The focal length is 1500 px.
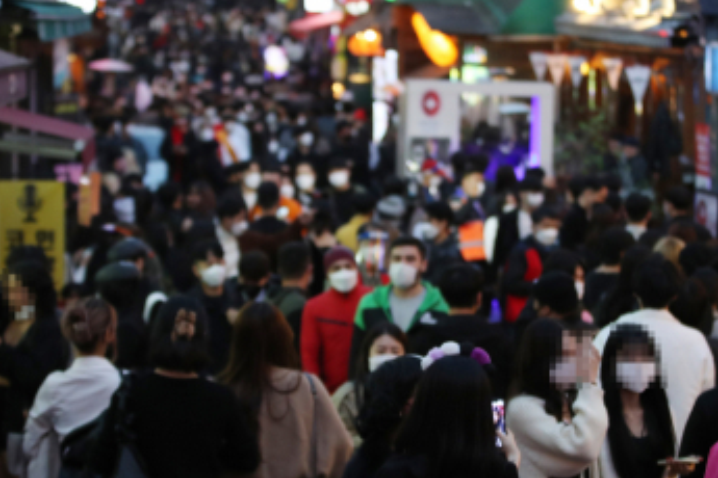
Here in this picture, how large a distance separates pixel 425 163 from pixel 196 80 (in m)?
34.8

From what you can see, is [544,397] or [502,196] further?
[502,196]

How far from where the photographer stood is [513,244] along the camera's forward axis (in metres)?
12.7

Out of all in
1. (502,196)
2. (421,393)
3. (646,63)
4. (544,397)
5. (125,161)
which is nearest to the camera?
(421,393)

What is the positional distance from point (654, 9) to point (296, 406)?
1655cm

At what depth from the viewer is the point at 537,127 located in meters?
21.8

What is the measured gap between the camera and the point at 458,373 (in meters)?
4.30

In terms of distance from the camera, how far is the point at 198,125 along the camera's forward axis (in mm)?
29764

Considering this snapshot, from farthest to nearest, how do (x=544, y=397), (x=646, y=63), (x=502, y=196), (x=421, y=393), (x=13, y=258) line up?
(x=646, y=63) → (x=502, y=196) → (x=13, y=258) → (x=544, y=397) → (x=421, y=393)

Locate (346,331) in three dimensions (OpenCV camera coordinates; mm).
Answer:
(-77, 574, 9289)

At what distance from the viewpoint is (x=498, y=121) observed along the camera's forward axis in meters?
22.3

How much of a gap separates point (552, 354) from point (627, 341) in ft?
2.88

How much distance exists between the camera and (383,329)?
7.04 metres

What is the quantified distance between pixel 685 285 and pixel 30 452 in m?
3.28

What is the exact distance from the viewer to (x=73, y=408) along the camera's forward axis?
7040 millimetres

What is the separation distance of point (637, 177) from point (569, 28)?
16.9ft

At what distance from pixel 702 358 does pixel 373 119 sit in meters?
26.5

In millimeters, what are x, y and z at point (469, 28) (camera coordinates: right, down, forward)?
(2229, -4262, 30245)

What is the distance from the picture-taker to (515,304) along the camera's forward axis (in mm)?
9616

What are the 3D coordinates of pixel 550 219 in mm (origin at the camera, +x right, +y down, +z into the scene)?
(1532, -160, 11917)

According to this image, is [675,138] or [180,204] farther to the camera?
[675,138]

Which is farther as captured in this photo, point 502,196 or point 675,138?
point 675,138

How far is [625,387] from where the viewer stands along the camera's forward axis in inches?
248
